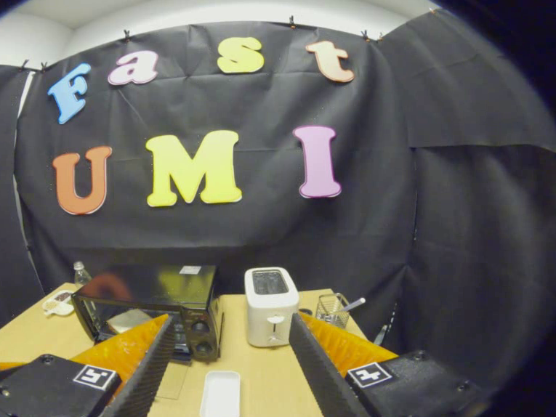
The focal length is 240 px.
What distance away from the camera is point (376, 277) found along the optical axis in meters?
0.880

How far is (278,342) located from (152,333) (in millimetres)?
468

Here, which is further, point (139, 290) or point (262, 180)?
point (262, 180)

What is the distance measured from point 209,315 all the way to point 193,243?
1.457ft

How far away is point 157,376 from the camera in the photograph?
0.246 ft

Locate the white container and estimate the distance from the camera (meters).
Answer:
(220, 396), 0.292 meters

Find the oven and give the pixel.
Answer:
[151, 309]

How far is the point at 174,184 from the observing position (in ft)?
2.532

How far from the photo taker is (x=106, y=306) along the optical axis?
1.355ft

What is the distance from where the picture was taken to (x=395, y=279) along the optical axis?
2.908 ft

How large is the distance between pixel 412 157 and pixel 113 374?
1.085m

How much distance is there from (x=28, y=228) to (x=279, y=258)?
3.924 ft

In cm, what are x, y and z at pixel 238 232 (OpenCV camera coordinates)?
(-13.8, 9.3, 79.8)

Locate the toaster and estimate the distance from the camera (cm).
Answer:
[270,314], 45.7 cm

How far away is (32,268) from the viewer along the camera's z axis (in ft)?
1.985

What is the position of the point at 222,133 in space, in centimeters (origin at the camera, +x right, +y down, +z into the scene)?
(-18.7, -31.0, 78.1)

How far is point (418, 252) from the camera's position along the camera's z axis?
2.678 ft

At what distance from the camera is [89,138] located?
2.164 ft

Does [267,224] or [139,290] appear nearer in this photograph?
[139,290]

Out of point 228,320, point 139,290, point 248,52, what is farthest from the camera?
point 248,52
